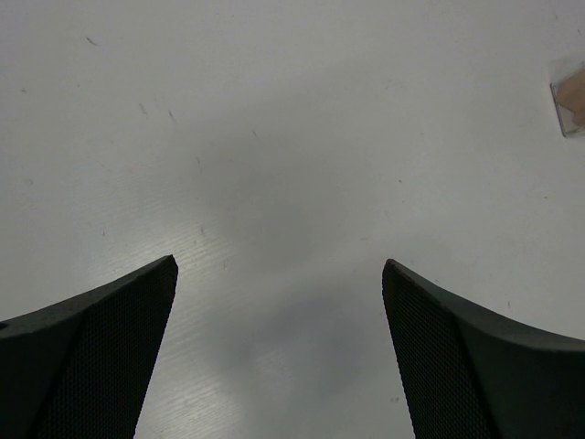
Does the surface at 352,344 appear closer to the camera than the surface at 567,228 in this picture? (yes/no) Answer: yes
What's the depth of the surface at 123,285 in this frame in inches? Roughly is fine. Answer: 4
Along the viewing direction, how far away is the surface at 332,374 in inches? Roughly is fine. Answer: 13
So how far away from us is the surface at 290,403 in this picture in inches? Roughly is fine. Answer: 13
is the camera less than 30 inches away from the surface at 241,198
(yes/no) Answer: yes
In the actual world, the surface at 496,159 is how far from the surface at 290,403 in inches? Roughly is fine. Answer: 14
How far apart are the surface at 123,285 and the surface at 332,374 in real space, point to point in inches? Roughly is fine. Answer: 11
